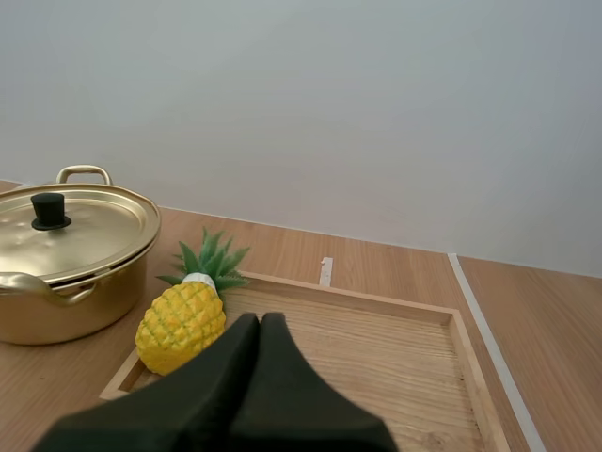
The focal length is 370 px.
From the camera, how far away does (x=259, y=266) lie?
419 mm

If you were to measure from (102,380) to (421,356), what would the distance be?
0.254 meters

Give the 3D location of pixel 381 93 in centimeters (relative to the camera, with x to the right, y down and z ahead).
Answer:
(8.8, -15.3, 41.0)

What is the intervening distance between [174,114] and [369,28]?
0.251m

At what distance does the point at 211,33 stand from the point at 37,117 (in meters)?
0.272

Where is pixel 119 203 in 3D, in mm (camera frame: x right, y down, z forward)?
(-184, -26, 364)

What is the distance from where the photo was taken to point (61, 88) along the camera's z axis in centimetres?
45.6

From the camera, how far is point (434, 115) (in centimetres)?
41.3

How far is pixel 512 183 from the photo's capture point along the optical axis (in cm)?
43.9

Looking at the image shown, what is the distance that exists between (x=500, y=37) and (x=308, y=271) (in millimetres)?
318

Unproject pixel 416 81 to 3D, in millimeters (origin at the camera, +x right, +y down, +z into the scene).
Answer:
(124, -163, 398)

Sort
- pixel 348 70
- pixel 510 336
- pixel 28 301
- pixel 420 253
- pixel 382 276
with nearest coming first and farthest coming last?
pixel 28 301
pixel 510 336
pixel 348 70
pixel 382 276
pixel 420 253

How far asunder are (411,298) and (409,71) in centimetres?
24.7

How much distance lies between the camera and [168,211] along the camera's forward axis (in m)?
0.509

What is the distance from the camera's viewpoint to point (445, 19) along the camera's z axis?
36.7cm

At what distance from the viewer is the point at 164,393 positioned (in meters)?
0.064

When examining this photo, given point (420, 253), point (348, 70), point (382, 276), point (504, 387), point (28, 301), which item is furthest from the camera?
point (420, 253)

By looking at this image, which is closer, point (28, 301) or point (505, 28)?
point (28, 301)

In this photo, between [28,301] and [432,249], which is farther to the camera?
[432,249]

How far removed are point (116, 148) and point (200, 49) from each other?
0.181m

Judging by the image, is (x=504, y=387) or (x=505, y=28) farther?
(x=505, y=28)

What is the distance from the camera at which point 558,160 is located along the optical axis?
0.420 m

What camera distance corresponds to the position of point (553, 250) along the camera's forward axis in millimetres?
473
